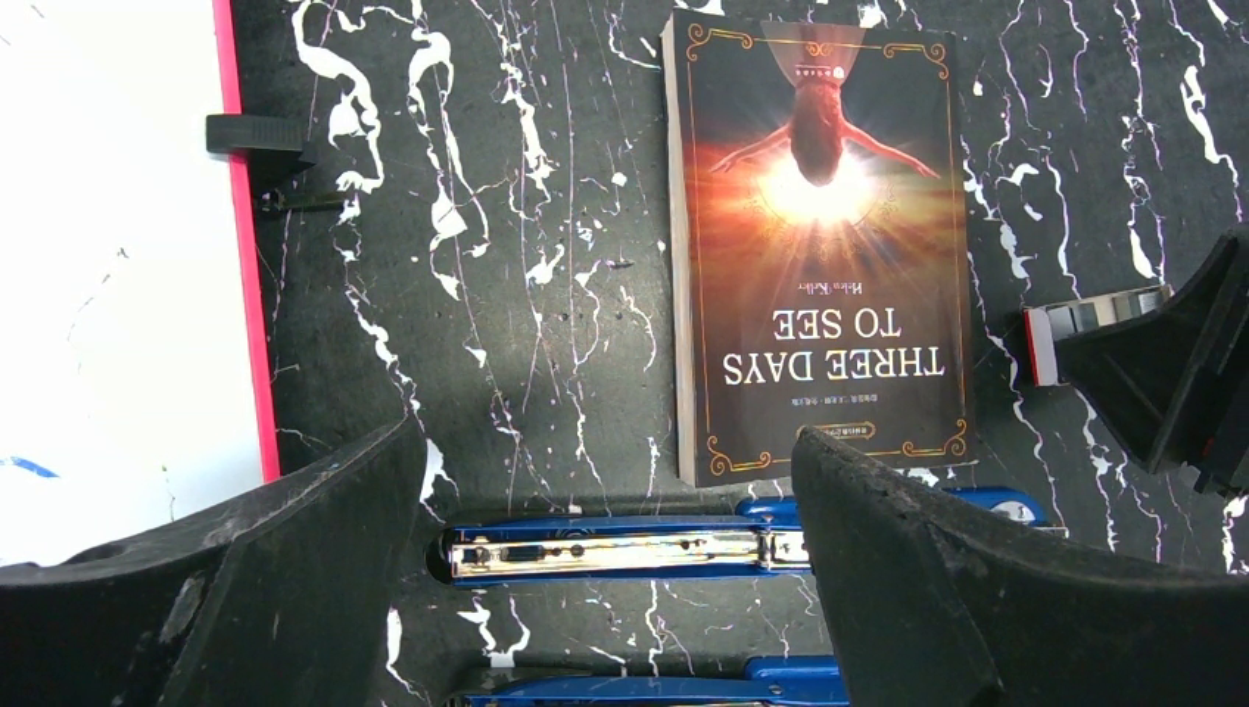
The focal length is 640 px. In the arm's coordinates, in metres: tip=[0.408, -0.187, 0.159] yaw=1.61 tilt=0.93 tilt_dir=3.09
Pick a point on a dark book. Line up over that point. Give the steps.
Dark book: at (813, 125)
Where the gripper would land: (566, 414)
Offset right in the picture ~ 0.112 m
Offset up in the picture ~ 0.133 m
Picture right, in the arm's axes = (cos(yaw), sin(yaw)) = (cos(1.61), sin(1.61)) = (-0.039, 0.999)
Picture up, in the arm's axes = (-sin(yaw), cos(yaw)) = (-0.999, -0.039)
Move = offset right * picture right + offset up * picture up = 0.112 * (-0.039, 0.999) + 0.133 * (-0.999, -0.039) = (-0.137, 0.107) m
New position = tip + move = (0.408, -0.187) + (-0.137, 0.107) = (0.271, -0.080) m
Length of the move = sqrt((-0.137)**2 + 0.107**2) = 0.174 m
Already lined up (within 0.02 m)? 0.174 >= 0.02, so no
